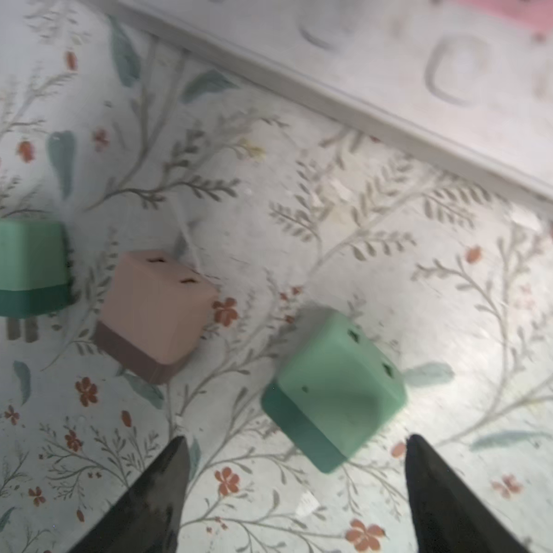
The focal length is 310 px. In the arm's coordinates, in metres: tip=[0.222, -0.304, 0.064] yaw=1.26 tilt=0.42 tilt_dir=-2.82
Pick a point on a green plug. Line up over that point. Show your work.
Green plug: pixel (331, 387)
Spot straight below the gripper: (311, 407)
Gap right in the image ≈ 0.008 m
Gap up in the image ≈ 0.009 m
Image right, in the arm's axes = (cos(yaw), sin(yaw)) = (cos(1.26), sin(1.26)) = (0.306, 0.952)
Image up, in the arm's axes = (-sin(yaw), cos(yaw)) = (-0.952, 0.306)
Move = gap right × image right + gap up × image up = 0.008 × (0.306, 0.952) + 0.009 × (-0.952, 0.306) = (-0.006, 0.010) m
Goal = tip + move = (0.222, -0.304) + (-0.006, 0.010) = (0.216, -0.294) m
Length of the move = √((-0.006)² + 0.010²) = 0.012 m
Lined up already (within 0.02 m)? 0.012 < 0.02, so yes
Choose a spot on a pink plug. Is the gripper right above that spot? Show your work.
Pink plug: pixel (155, 311)
Spot straight below the gripper: (311, 407)
Gap right in the image ≈ -0.067 m
Gap up in the image ≈ 0.032 m
Image right, in the arm's axes = (cos(yaw), sin(yaw)) = (cos(1.26), sin(1.26)) = (0.306, 0.952)
Image up, in the arm's axes = (-sin(yaw), cos(yaw)) = (-0.952, 0.306)
Move = gap right × image right + gap up × image up = -0.067 × (0.306, 0.952) + 0.032 × (-0.952, 0.306) = (-0.051, -0.054) m
Goal = tip + move = (0.222, -0.304) + (-0.051, -0.054) = (0.171, -0.358) m
Length of the move = √((-0.051)² + (-0.054)²) = 0.074 m
Lined up (within 0.02 m)? 0.074 ≥ 0.02, so no
